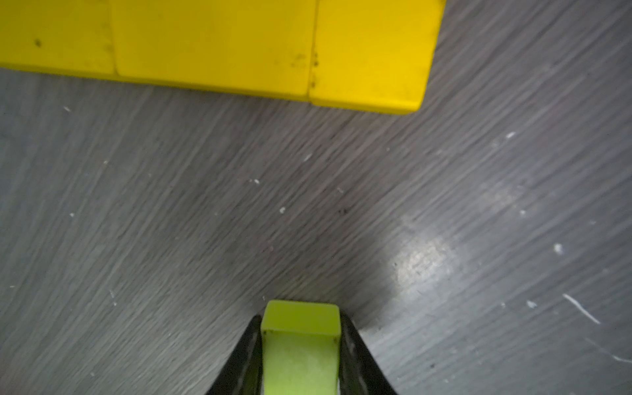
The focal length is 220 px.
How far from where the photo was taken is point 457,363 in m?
0.090

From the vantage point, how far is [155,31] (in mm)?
62

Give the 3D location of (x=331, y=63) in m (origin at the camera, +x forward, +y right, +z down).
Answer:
(0.057, 0.007, -0.033)

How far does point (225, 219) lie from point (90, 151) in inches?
2.46

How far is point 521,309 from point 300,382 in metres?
0.085

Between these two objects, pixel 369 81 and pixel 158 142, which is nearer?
pixel 369 81

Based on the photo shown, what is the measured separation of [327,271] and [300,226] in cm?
2.1

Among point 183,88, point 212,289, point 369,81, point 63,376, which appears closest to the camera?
point 369,81

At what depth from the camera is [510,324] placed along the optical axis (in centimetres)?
8.2

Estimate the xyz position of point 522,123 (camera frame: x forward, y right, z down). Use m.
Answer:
(0.066, 0.065, -0.021)

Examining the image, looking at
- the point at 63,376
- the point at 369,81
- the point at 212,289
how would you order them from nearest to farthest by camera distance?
the point at 369,81 < the point at 212,289 < the point at 63,376

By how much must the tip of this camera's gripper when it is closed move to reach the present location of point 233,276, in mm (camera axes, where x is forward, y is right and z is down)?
(1, -32, -19)

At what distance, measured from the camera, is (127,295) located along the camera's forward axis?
10.8 centimetres

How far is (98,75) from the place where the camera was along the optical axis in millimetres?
70

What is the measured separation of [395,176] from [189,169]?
0.077 m

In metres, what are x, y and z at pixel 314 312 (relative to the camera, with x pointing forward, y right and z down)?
(0.088, 0.003, 0.042)

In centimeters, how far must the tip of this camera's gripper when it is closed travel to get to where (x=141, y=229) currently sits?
8.2

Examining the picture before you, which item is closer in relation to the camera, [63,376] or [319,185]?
[319,185]

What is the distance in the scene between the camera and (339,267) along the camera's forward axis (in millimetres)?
87

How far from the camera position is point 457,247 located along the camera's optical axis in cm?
7.8

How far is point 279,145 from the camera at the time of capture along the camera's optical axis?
7.9 centimetres

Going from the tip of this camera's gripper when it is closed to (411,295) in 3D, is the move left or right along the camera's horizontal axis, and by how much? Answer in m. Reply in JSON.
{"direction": "right", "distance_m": 0.040}

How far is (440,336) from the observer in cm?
8.8

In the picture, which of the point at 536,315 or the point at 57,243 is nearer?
the point at 536,315

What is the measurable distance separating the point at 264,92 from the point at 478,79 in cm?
6.3

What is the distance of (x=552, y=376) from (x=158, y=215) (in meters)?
0.168

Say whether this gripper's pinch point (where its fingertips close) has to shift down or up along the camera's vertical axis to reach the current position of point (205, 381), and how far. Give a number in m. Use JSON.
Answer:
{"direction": "down", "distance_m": 0.038}
